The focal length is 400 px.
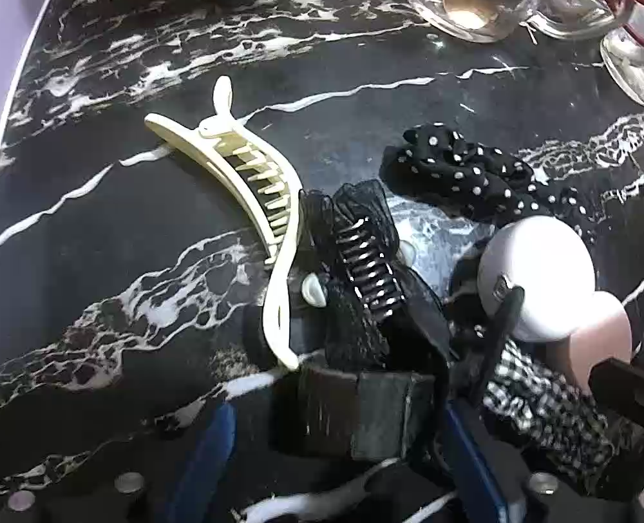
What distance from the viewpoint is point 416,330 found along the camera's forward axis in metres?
0.121

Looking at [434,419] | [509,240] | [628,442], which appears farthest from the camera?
[628,442]

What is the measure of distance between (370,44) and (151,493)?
0.203 meters

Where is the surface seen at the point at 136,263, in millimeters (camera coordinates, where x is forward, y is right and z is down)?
(141, -71, -1)

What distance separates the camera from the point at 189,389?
0.445ft

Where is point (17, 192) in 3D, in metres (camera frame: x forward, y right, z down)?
(0.136, -0.135, -0.034)

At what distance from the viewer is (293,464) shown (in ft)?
0.448

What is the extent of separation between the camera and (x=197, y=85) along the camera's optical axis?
158 mm

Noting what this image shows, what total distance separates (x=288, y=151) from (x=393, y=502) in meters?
0.152

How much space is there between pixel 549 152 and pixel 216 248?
17.8 cm

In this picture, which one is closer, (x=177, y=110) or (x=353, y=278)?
(x=353, y=278)

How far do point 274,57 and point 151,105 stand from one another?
6.0cm

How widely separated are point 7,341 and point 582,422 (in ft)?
0.807

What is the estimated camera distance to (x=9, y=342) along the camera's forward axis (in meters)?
0.124

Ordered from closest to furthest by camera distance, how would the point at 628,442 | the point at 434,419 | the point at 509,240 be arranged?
1. the point at 434,419
2. the point at 509,240
3. the point at 628,442

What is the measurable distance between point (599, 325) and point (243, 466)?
165 mm

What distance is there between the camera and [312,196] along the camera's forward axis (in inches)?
5.27

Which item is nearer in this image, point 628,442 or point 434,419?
point 434,419

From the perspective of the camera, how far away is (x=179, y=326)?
13.9cm

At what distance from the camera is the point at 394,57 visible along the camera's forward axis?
0.588 feet

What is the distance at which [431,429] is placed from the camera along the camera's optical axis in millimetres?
116

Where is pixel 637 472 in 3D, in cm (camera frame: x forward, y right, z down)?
(16.4, 20.1, 12.9)
